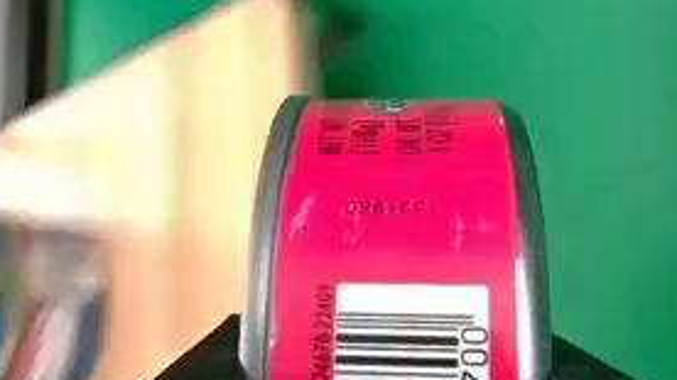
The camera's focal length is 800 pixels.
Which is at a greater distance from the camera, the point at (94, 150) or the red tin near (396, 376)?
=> the point at (94, 150)
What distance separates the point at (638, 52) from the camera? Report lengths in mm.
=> 253 millimetres from the camera.
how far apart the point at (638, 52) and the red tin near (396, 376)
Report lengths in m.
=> Estimated: 0.200 metres.
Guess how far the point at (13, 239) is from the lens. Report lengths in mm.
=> Roughly 287 millimetres from the viewpoint.
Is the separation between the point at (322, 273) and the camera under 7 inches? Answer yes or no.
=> Yes.
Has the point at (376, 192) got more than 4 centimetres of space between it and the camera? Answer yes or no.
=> Yes.
